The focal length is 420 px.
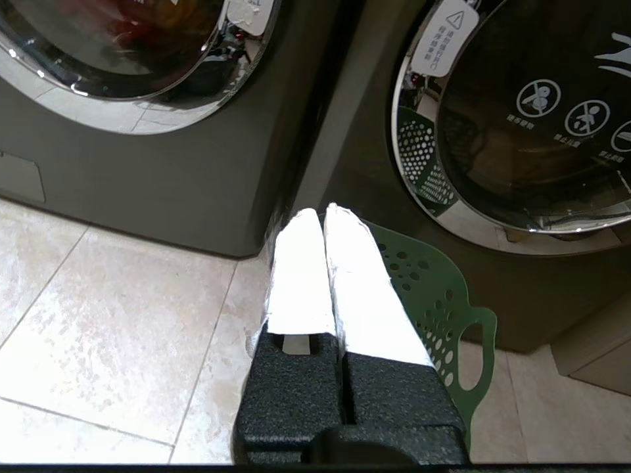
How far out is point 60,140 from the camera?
0.741 m

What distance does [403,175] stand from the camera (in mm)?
694

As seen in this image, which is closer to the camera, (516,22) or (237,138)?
(516,22)

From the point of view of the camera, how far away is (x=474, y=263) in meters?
0.808

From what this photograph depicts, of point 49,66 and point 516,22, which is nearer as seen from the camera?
point 516,22

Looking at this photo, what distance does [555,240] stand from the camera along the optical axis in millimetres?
737

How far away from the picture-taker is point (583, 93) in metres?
0.583

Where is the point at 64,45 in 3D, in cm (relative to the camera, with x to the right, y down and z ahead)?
(-39.5, -30.0, 63.3)

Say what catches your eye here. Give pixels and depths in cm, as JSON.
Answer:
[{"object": "clothes", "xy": [140, 25], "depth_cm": 60.9}]

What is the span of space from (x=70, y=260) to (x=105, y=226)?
0.365 ft

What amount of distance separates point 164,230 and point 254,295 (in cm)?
23.9

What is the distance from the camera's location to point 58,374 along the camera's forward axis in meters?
0.692

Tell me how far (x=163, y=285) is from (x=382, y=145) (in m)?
0.525

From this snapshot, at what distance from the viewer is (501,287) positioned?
85.6 cm

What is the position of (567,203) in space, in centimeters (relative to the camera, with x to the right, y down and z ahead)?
(40.5, -5.3, 70.8)

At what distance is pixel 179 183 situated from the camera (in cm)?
79.6

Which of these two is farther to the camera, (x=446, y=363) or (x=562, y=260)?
(x=562, y=260)

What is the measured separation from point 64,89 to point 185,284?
43.1 cm
